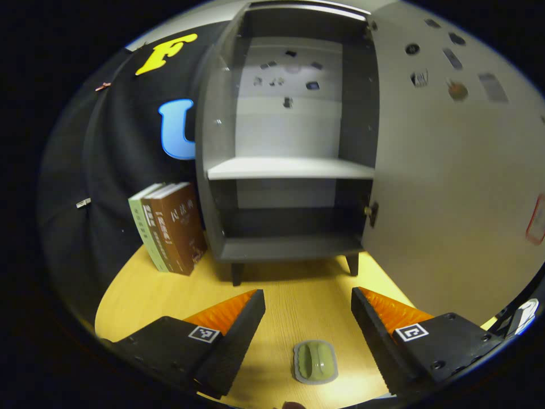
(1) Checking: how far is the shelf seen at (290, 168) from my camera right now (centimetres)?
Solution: 35.6 cm
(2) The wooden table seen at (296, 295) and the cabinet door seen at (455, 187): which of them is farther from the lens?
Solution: The wooden table
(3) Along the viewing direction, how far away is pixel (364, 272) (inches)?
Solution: 17.4 in
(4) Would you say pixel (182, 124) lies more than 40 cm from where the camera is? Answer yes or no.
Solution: Yes
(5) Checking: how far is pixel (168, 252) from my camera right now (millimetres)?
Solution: 447 mm
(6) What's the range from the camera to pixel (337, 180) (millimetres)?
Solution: 579 mm
